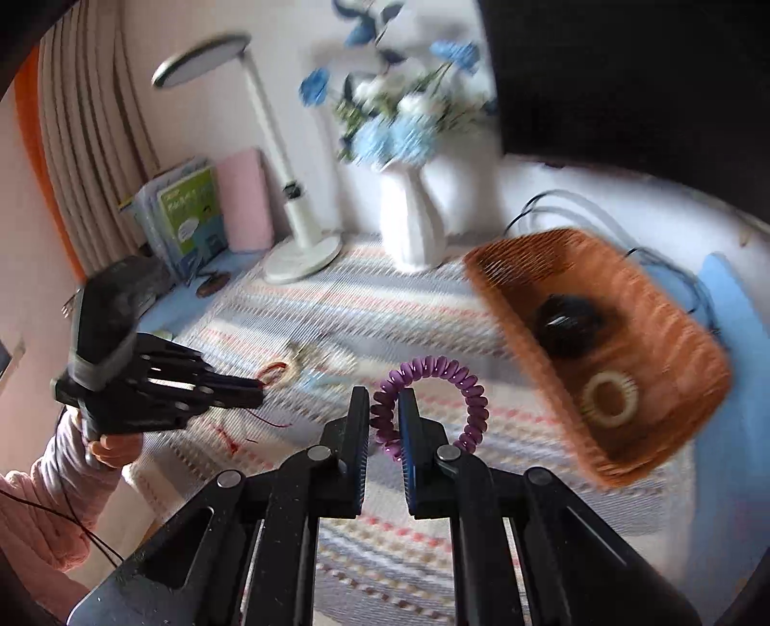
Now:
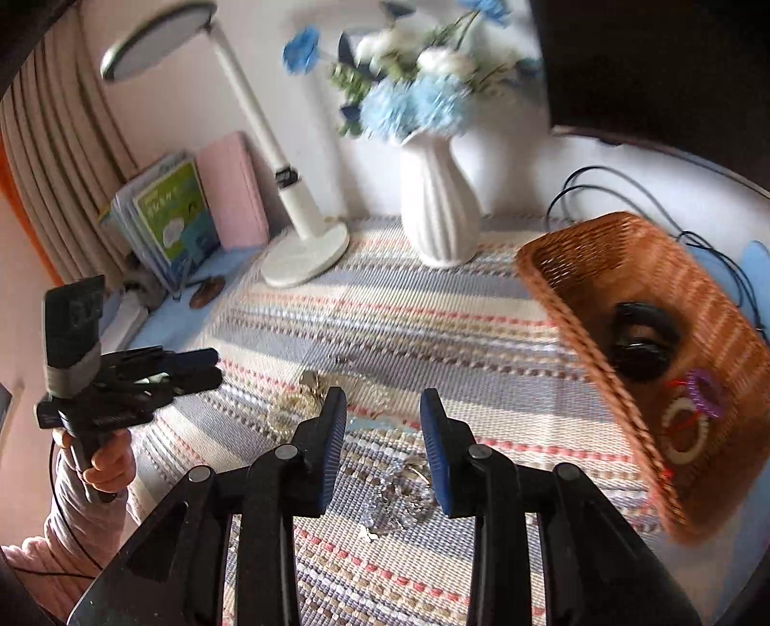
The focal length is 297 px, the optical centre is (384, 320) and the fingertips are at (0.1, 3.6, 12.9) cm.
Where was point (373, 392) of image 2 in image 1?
[343, 359]
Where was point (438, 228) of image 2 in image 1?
[409, 239]
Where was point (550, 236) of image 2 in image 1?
[495, 244]
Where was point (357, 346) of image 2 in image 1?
[335, 326]
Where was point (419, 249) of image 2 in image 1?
[394, 255]
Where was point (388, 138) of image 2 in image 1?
[371, 165]
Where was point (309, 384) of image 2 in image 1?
[293, 352]
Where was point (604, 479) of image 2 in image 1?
[531, 437]
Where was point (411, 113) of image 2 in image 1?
[391, 145]
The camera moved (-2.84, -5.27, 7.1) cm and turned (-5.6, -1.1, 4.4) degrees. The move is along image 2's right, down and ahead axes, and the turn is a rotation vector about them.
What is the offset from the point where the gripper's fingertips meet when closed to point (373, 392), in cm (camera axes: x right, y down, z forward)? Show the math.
Match in image 1: (343, 359)
Lens distortion: small
Corrected for the turn = (343, 359) rotated by (5.6, 1.1, -4.4) degrees = (351, 332)
Parallax in y = 332 - 392 = -60 px
Pixels from centre = 332 - 320 = 12 px
Depth = (focal length · move down - pixels from centre · move ahead) / parallax = (297 · (-5.27) - 12 · 7.1) / (-60) = (-1565.19 - 85.2) / (-60) = -1650.39 / (-60) = 27.5 cm
Right of the camera ≈ -1.0 cm
Down from the camera ≈ 6.9 cm
Offset = (right, down, depth) - fingertips = (-1.0, 6.9, 27.5) - (0.1, 3.6, 12.9) = (-1.1, 3.3, 14.6) cm
Between the fingers? no
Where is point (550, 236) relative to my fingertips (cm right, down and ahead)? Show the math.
Match in image 1: (495, 244)
Lens distortion: too large to triangulate
Estimated depth ≈ 24.4 cm
Right of the camera ≈ 16.0 cm
Down from the camera ≈ -8.1 cm
Offset = (right, down, depth) - fingertips = (16.0, -8.1, 24.4) - (0.1, 3.6, 12.9) = (15.9, -11.7, 11.5) cm
Between the fingers? no
